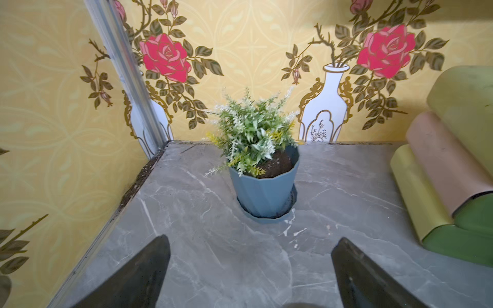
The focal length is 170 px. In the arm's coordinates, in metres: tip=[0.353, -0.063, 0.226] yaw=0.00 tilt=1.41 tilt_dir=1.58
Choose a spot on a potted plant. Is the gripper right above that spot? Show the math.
Potted plant: at (254, 139)
Spot straight below the gripper: below the image
Offset right in the image ≈ 0.008 m
Offset up in the image ≈ 0.172 m
Image right, in the arm's axes = (cos(yaw), sin(yaw)) = (cos(0.00), sin(0.00)) = (1.000, 0.000)
Image up, in the arm's axes = (-sin(yaw), cos(yaw)) = (0.000, 1.000)
Move = offset right × image right + offset up × image up = 0.008 × (1.000, 0.000) + 0.172 × (0.000, 1.000) = (0.008, 0.172) m
New position = tip + move = (0.353, -0.063) + (0.008, 0.172) = (0.361, 0.109) m
Distance to move = √(0.008² + 0.172²) = 0.172 m
Lined up (within 0.02 m)? 0.172 ≥ 0.02, so no
